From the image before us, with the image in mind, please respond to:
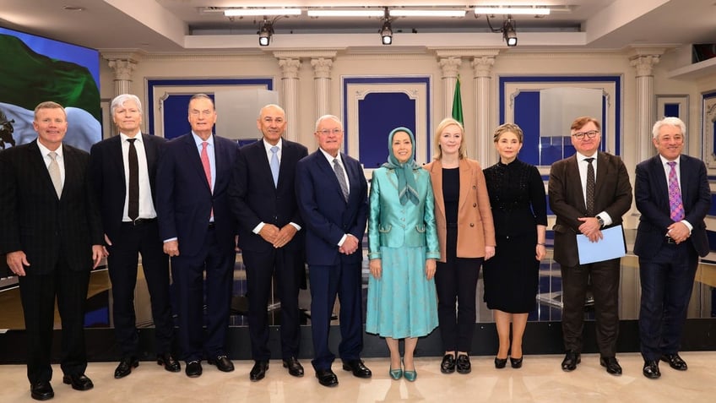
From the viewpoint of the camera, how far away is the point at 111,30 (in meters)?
6.94

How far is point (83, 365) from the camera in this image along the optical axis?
135 inches

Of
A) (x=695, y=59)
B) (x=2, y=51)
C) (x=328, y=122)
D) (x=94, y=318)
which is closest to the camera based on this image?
(x=328, y=122)

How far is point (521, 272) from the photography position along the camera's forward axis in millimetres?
3508

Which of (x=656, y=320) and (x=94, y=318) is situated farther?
(x=94, y=318)

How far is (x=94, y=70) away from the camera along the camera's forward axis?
6809 millimetres

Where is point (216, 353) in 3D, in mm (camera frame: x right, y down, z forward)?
(-906, 973, 3676)

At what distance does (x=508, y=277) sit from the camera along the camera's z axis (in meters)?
3.52

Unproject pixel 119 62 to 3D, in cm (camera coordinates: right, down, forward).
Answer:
(-337, -197, 812)

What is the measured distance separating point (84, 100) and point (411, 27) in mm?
4520

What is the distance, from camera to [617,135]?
8664mm

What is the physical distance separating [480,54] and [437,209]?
17.8 feet

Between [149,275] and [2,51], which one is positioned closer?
[149,275]

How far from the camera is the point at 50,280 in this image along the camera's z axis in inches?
128

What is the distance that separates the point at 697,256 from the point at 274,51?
6221 mm

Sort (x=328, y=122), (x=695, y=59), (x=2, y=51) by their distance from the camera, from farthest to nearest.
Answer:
(x=695, y=59), (x=2, y=51), (x=328, y=122)

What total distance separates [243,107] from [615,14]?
4750 mm

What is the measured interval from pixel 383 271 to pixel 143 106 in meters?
6.26

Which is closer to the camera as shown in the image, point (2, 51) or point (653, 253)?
point (653, 253)

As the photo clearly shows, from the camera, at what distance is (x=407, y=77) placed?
854 centimetres

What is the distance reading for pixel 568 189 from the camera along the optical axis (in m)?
3.57

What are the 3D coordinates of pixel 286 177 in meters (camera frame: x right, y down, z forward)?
(-0.44, -0.14, 3.50)

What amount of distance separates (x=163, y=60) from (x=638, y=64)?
22.7 ft
